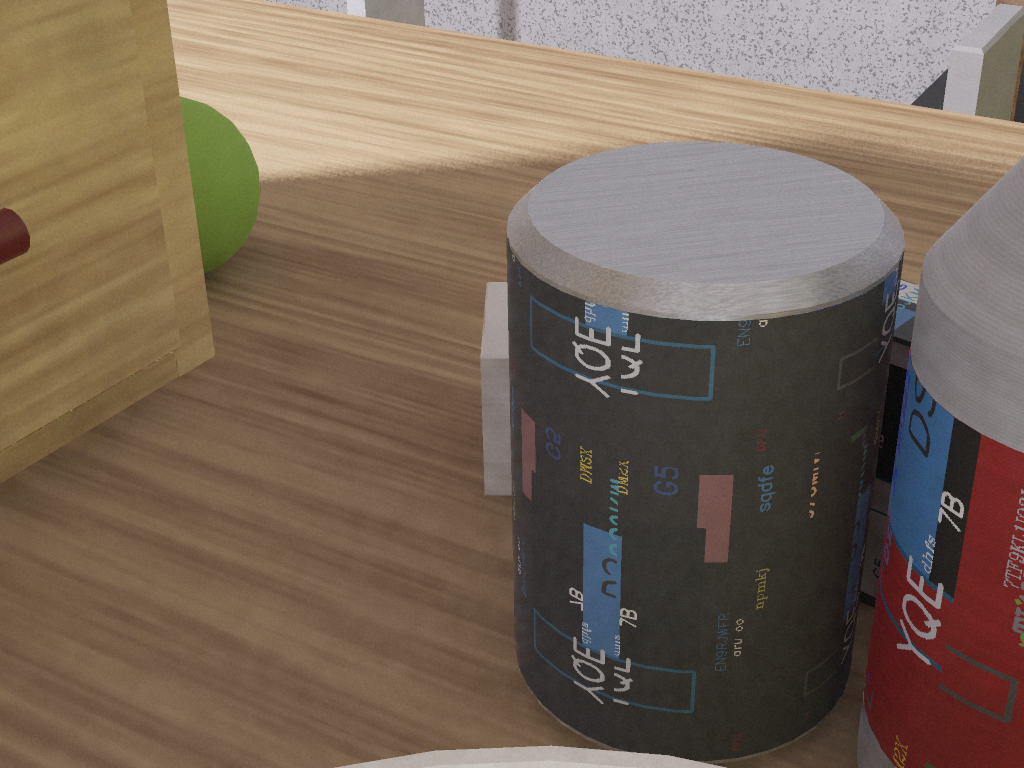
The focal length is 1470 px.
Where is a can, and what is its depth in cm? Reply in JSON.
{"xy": [695, 440], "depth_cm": 25.7}
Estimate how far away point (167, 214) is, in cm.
42.1
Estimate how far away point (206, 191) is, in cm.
46.9
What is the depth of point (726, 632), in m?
0.279
